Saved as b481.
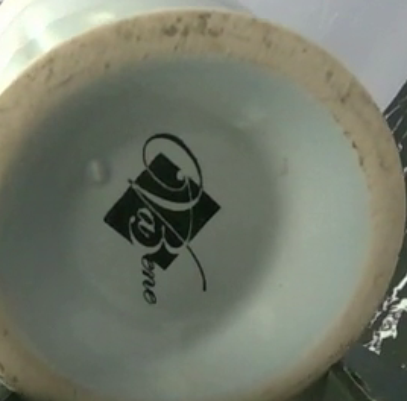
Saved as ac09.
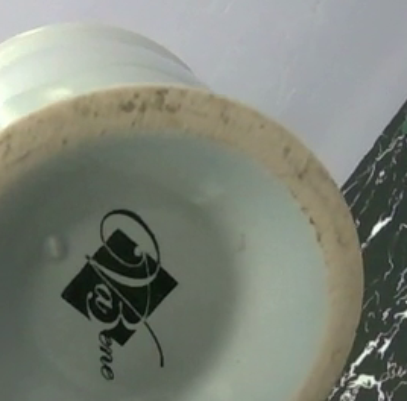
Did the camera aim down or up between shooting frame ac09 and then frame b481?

down

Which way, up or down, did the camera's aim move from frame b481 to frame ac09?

up

